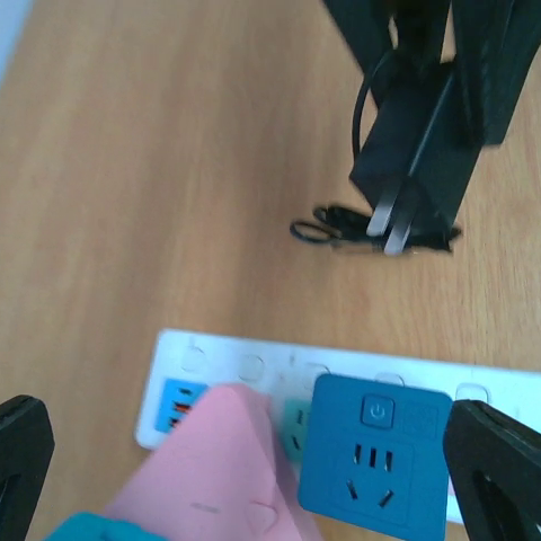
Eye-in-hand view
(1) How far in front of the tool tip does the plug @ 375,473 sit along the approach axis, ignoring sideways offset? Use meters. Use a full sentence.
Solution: Measured along the approach axis, the fingertips are short of the plug @ 375,473 by 0.054 m.
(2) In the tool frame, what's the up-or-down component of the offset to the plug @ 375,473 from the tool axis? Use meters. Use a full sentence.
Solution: According to the wrist camera, the plug @ 375,473 sits relative to the claw's center line at 0.083 m down.
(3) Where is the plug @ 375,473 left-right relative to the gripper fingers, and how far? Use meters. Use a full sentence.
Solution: The arm's lateral step to align the jaws with the plug @ 375,473 is 0.052 m to the right.
